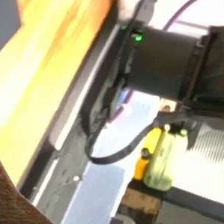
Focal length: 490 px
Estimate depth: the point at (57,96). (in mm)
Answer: 347 mm
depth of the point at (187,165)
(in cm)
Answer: 474.2 cm
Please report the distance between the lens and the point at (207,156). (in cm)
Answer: 480.7 cm
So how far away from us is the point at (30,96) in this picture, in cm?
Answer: 28.9 cm
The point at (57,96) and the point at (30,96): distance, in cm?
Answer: 5.9 cm
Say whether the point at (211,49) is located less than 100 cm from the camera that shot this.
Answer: yes
